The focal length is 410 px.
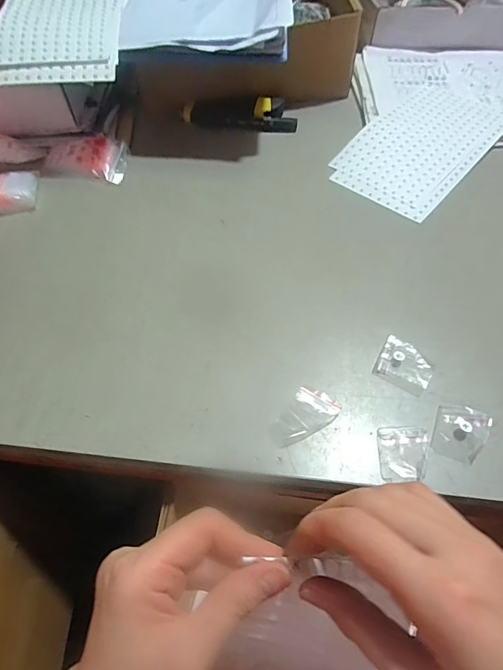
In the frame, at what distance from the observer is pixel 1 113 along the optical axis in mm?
538

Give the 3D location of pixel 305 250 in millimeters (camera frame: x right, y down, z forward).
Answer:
(57, -89, 462)

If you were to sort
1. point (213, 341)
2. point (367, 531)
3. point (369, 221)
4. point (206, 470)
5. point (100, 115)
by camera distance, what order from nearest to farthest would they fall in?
point (367, 531)
point (206, 470)
point (213, 341)
point (369, 221)
point (100, 115)

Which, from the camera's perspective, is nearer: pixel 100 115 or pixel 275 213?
pixel 275 213

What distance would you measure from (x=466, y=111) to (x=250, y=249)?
14.76 inches

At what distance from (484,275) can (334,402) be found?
0.220 metres

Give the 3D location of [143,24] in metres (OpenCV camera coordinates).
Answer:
(-0.125, -0.351, 0.507)

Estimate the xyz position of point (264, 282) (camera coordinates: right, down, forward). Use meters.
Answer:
(0.013, -0.051, 0.432)

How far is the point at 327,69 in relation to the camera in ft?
1.942

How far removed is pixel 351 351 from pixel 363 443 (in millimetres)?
90

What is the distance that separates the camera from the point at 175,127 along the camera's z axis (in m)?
0.587

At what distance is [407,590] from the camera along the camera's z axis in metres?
0.165

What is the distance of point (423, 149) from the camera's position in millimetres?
543

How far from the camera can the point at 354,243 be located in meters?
0.468

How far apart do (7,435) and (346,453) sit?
0.917 feet

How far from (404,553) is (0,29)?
626 millimetres

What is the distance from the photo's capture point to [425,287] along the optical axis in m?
0.427

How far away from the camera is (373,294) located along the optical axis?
427 millimetres

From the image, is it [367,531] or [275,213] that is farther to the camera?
[275,213]

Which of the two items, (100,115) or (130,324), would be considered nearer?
(130,324)

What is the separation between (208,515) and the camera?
0.213 meters

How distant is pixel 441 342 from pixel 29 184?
490 mm

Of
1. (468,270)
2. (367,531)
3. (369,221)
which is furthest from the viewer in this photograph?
(369,221)
